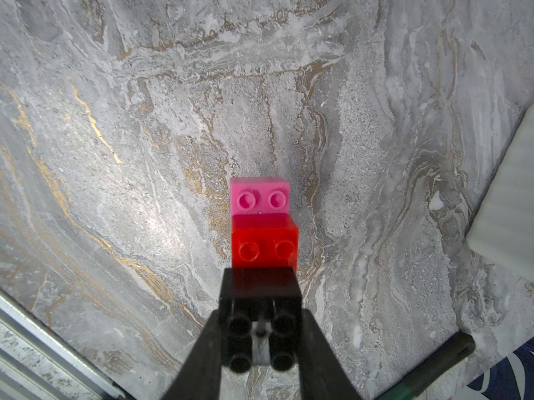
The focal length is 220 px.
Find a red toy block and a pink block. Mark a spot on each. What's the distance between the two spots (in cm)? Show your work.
Red toy block: pixel (264, 238), depth ≈ 9.9 cm
Pink block: pixel (258, 193), depth ≈ 10.9 cm
Offset in the image plane ≈ 1.9 cm
Depth offset = 10.9 - 9.9 = 1.0 cm
Distance = √(offset in the image plane² + depth offset²) = √(1.9² + 1.0²) = 2.1 cm
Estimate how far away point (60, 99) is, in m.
0.173
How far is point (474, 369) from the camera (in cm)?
35.1
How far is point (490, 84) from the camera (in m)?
0.243
